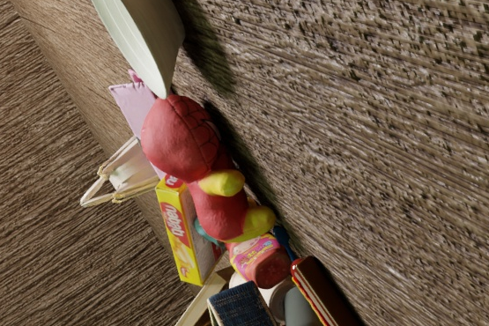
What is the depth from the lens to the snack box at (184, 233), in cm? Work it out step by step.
Edges: (169, 175), (202, 285)
Physical size parallel to the image plane ~ 17.4 cm
Size in the image = sqrt((202 - 169)**2 + (285 - 175)**2) = 115 px
Focal length ~ 810 px
Distance = focal length * physical size / size in the image = 810 * 17.4 / 115 = 122.6 cm
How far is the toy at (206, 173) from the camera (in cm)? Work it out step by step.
Edges: (154, 101), (247, 241)
Physical size parallel to the image plane ~ 21.7 cm
Size in the image = sqrt((247 - 154)**2 + (241 - 101)**2) = 168 px
Distance = focal length * physical size / size in the image = 810 * 21.7 / 168 = 104.6 cm
